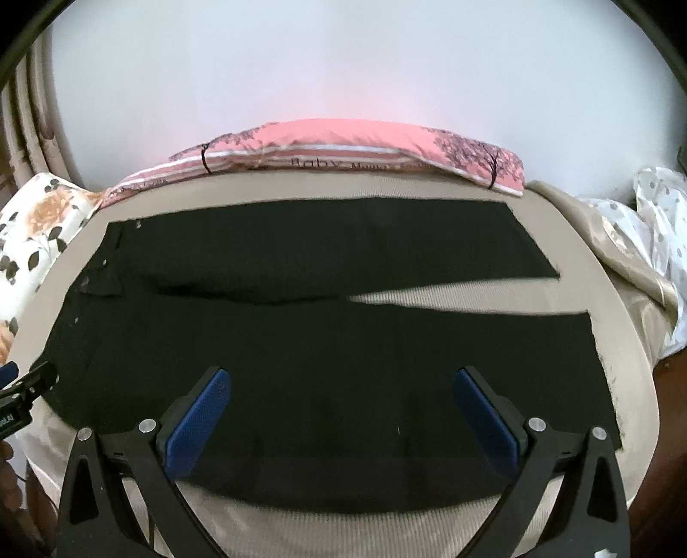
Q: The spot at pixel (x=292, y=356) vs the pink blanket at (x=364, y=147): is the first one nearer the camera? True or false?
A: true
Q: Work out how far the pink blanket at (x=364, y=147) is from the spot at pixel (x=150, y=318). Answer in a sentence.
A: They're about 42.1cm apart.
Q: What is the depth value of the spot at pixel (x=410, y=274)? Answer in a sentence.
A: Its depth is about 29.0cm.
